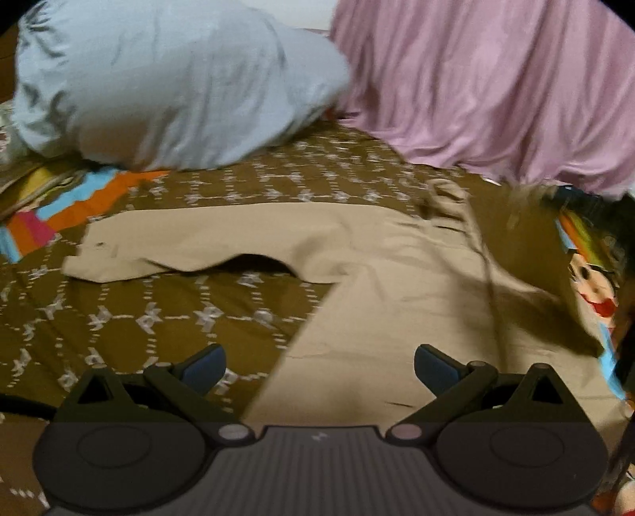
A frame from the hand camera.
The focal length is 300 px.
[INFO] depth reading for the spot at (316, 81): 66.9 cm.
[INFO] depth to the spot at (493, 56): 70.0 cm.
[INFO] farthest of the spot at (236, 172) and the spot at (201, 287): The spot at (236, 172).
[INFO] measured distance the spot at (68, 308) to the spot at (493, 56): 132.1 cm.
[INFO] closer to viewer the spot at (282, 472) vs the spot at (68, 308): The spot at (282, 472).
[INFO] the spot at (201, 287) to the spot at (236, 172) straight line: 33.7 cm.
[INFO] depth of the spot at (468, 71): 74.4 cm.
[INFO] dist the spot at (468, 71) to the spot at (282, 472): 114.8 cm.
